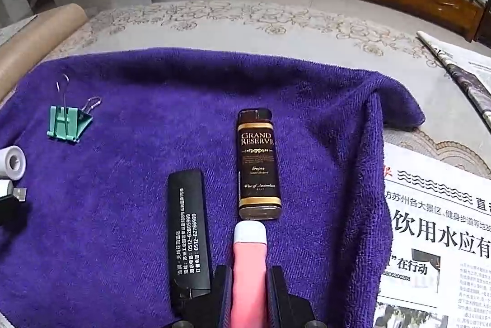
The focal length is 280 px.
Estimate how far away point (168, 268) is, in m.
0.139
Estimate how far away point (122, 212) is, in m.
0.156
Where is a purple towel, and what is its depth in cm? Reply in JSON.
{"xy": [135, 149], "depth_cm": 18.0}
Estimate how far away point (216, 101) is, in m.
0.199
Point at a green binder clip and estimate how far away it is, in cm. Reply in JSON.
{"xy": [68, 124], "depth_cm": 18.3}
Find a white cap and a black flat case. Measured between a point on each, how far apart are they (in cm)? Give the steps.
White cap: pixel (250, 233), depth ≈ 13.4 cm
Black flat case: pixel (188, 239), depth ≈ 13.4 cm
Difference across the image ≈ 3.1 cm
Depth difference = 13.4 − 13.4 = 0.0 cm
Distance = √(difference across the image² + depth difference²) = √(3.1² + 0.0²) = 3.1 cm
